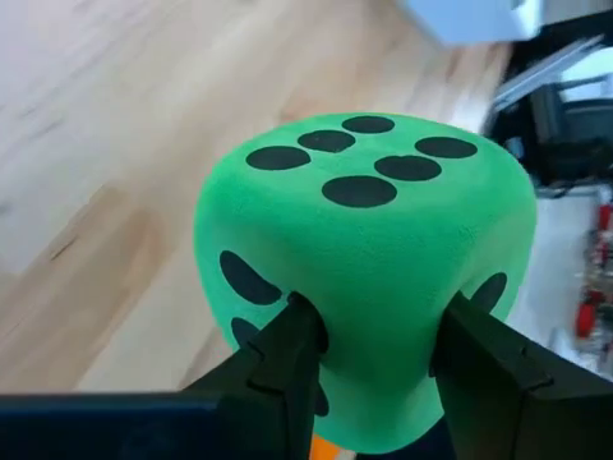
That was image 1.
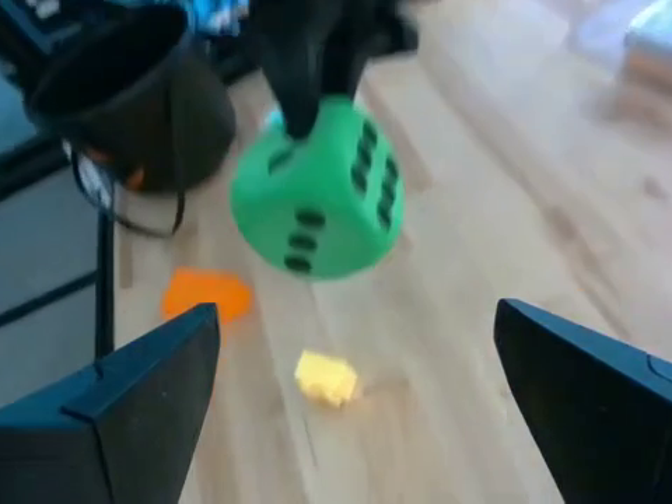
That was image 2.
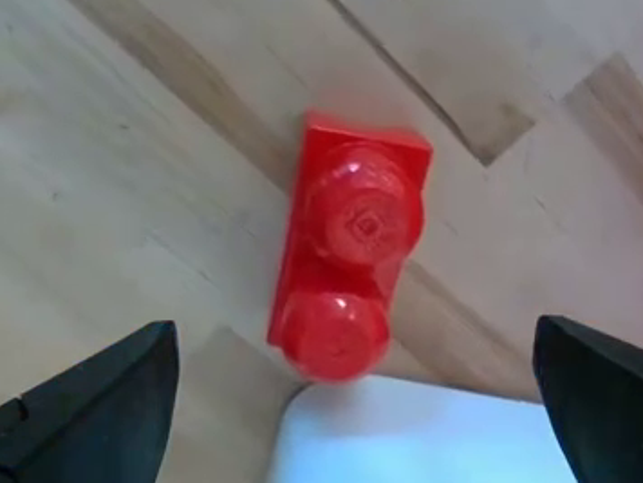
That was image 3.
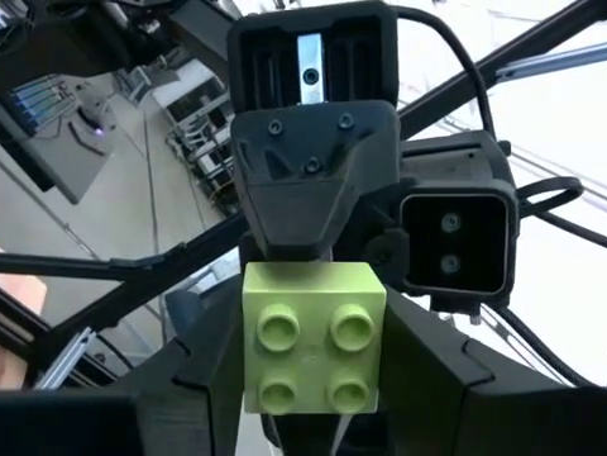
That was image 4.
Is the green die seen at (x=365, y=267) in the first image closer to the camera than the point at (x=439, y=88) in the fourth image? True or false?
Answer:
True.
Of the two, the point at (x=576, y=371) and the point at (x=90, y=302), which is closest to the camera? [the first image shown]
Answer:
The point at (x=576, y=371).
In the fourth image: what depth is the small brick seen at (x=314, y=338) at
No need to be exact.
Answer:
9 centimetres.
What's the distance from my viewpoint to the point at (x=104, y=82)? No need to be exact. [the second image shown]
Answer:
48 centimetres.
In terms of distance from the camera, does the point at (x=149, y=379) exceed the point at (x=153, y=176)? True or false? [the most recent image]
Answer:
False.
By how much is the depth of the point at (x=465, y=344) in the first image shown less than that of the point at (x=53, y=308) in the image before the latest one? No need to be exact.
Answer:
10 centimetres.
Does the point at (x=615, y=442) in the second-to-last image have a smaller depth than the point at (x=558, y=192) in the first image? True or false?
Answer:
True.
